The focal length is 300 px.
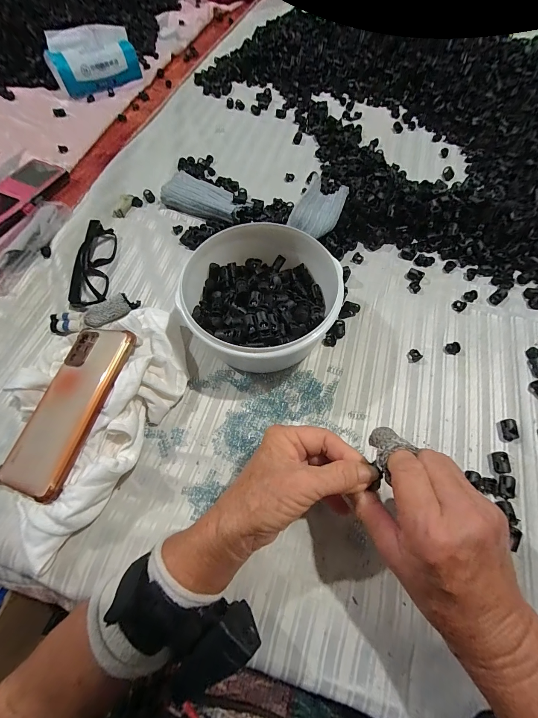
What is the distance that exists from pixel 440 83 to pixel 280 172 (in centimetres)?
35.1

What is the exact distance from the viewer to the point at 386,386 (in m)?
0.326

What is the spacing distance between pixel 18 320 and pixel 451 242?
1.849ft

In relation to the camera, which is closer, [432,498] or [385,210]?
[432,498]

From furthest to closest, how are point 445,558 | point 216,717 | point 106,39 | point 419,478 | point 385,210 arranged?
1. point 106,39
2. point 385,210
3. point 216,717
4. point 419,478
5. point 445,558

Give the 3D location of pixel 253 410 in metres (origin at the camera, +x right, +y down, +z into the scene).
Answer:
(-0.016, 0.054, 0.311)

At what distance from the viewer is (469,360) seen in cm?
33.9

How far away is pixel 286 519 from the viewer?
0.198 metres

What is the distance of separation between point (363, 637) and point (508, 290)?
0.408 meters

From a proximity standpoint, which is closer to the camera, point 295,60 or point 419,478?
point 419,478

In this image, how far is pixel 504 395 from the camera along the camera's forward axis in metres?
0.320

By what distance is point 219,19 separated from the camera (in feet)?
2.578

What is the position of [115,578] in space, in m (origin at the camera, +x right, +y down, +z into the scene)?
(-0.114, 0.163, 0.220)

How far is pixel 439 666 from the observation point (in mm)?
219

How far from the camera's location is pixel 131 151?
516 millimetres

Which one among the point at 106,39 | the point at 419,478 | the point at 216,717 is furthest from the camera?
the point at 106,39

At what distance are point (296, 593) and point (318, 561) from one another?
3.0cm

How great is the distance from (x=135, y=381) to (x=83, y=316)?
13.6 cm

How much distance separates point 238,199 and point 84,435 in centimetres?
35.8

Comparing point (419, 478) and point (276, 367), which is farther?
point (276, 367)

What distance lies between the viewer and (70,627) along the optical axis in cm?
20.9

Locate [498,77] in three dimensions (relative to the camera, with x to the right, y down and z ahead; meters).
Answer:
(0.393, -0.482, 0.507)

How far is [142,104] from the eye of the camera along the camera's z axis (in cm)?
59.6
